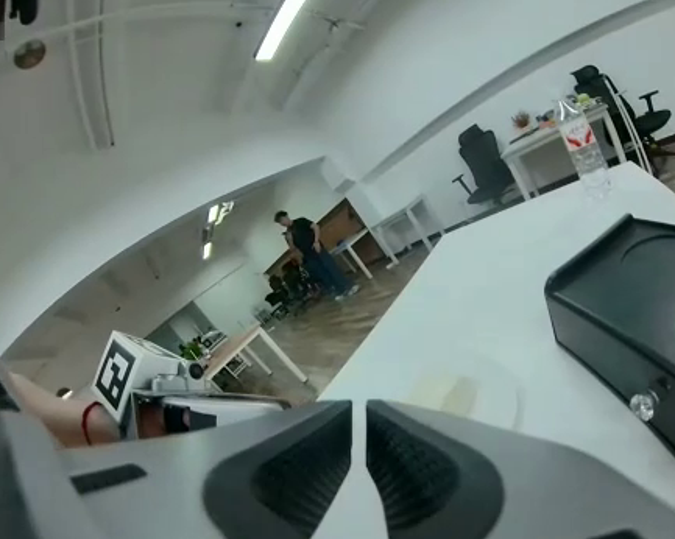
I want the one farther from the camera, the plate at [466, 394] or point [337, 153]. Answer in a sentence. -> Point [337, 153] lies farther out.
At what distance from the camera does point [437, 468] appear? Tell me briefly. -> About 0.05 metres.
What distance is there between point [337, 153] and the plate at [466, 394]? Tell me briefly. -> Roughly 3.92 metres.
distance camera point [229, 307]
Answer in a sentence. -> I'd estimate 5.00 metres.
